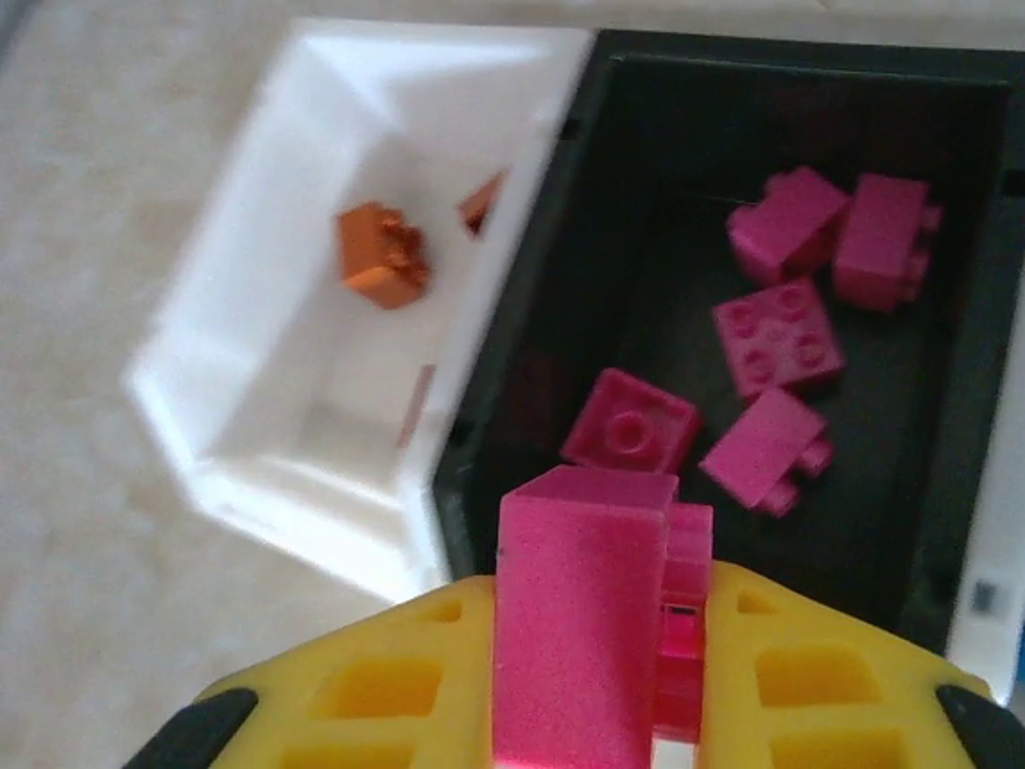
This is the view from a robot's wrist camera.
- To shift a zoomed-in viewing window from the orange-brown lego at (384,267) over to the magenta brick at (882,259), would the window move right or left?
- right
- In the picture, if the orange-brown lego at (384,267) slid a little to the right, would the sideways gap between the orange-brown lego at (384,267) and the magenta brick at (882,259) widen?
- no
